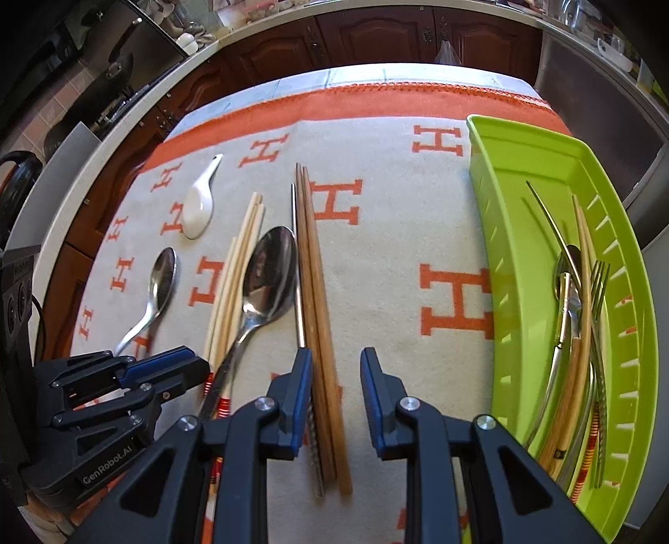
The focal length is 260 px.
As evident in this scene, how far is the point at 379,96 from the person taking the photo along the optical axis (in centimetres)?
23.3

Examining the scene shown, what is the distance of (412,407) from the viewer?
76mm

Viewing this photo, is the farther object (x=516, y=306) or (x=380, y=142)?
(x=380, y=142)

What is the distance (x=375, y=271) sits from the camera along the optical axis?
0.157 metres

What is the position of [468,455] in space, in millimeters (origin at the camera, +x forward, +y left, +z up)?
(61, -43, -53)

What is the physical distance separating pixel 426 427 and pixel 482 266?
4.48 inches

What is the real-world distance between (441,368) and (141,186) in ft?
1.526

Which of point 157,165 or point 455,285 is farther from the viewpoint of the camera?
point 157,165

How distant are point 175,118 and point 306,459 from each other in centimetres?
79.6

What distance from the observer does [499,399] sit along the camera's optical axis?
0.331 ft

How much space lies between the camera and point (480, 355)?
124mm

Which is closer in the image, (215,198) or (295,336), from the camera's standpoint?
(295,336)

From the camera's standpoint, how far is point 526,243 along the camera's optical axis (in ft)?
0.447

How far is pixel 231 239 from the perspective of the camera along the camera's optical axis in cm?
19.7

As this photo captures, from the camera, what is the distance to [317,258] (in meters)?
0.167

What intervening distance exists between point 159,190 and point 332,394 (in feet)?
1.120

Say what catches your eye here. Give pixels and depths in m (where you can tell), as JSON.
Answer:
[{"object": "fork", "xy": [598, 293]}, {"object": "dark brown chopsticks", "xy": [311, 268], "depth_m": 0.164}, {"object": "green tray", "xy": [519, 176], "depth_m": 0.155}, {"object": "orange-and-cream cloth", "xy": [388, 250], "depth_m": 0.160}]

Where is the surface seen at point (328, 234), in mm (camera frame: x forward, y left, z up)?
(175, 4, 37)
